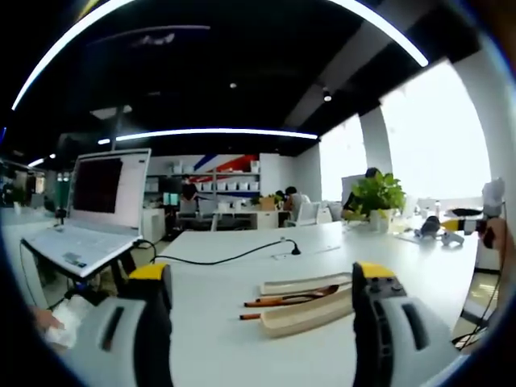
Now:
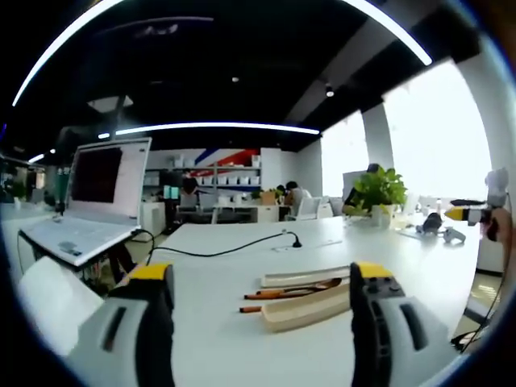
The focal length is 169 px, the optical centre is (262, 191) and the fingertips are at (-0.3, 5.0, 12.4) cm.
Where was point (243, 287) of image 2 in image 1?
[243, 295]
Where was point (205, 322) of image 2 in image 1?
[206, 329]
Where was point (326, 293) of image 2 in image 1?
[323, 300]
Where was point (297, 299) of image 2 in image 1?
[295, 306]
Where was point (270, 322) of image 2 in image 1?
[269, 329]
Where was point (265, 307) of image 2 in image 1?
[264, 314]
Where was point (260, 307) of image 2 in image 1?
[259, 314]
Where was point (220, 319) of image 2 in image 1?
[220, 326]
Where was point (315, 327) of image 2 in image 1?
[313, 333]
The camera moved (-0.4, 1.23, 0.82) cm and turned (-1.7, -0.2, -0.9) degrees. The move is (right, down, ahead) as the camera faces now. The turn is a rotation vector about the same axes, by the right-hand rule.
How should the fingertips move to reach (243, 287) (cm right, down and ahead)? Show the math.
Same point in image 1: (243, 295)
Lens distortion: too large to triangulate
Estimated depth ≈ 32.4 cm
Right of the camera ≈ -4.1 cm
Down from the camera ≈ 20.9 cm
From the fingertips = (right, down, depth) - fingertips = (-4.1, 20.9, 32.4) - (-0.3, 5.0, 12.4) = (-3.8, 15.9, 20.0) cm
If I closed now, would that point be between the fingertips? no
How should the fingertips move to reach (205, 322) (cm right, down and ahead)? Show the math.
Same point in image 1: (206, 329)
Lens distortion: too large to triangulate
Estimated depth ≈ 19.4 cm
Right of the camera ≈ -9.0 cm
Down from the camera ≈ 20.7 cm
From the fingertips = (right, down, depth) - fingertips = (-9.0, 20.7, 19.4) - (-0.3, 5.0, 12.4) = (-8.7, 15.7, 7.0) cm
If I closed now, would that point be between the fingertips? no
